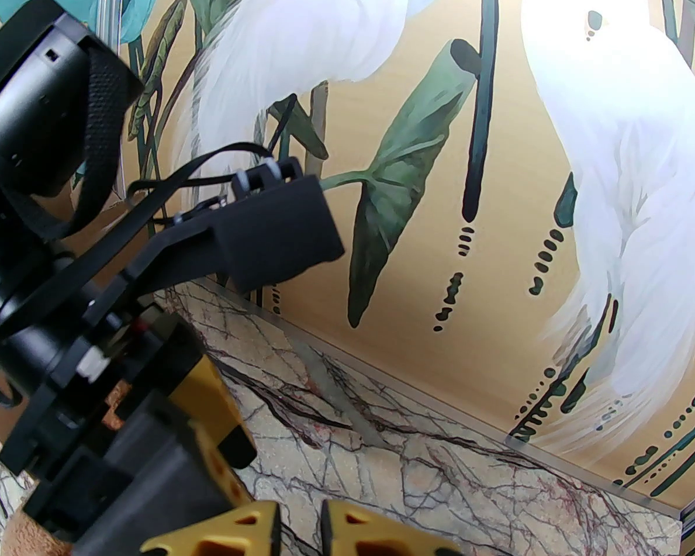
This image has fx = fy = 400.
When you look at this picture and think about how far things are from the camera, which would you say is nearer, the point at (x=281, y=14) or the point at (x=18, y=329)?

point at (x=18, y=329)

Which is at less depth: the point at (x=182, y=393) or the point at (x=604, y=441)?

point at (x=182, y=393)

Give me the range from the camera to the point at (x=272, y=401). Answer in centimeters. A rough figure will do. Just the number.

43

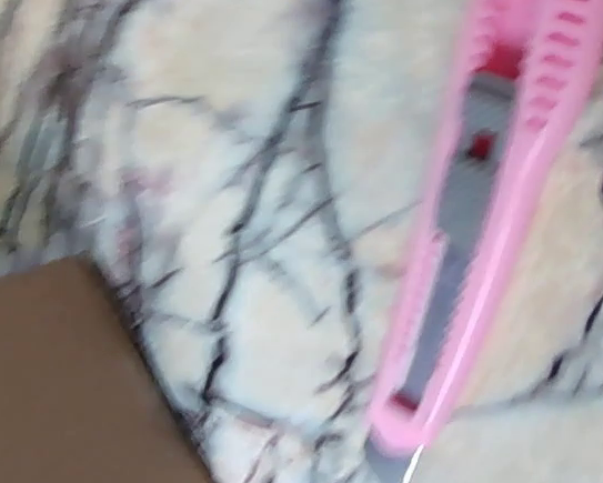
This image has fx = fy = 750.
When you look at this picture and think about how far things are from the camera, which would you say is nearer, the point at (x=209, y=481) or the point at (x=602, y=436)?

point at (x=602, y=436)

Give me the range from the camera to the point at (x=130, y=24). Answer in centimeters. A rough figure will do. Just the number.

27

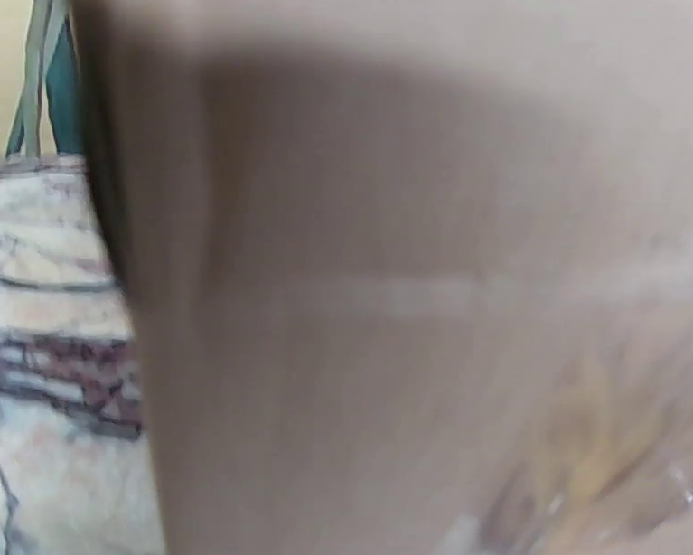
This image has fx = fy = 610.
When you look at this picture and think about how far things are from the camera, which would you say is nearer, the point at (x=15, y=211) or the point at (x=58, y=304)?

point at (x=58, y=304)

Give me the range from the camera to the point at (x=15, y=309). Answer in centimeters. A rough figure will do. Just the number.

27

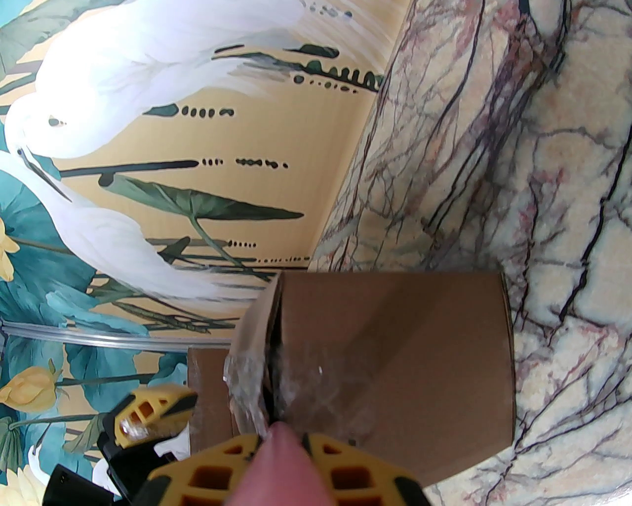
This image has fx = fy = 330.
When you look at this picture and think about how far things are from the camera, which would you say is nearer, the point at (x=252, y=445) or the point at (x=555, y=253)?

point at (x=252, y=445)

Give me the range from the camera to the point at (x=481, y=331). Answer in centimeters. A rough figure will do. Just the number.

18

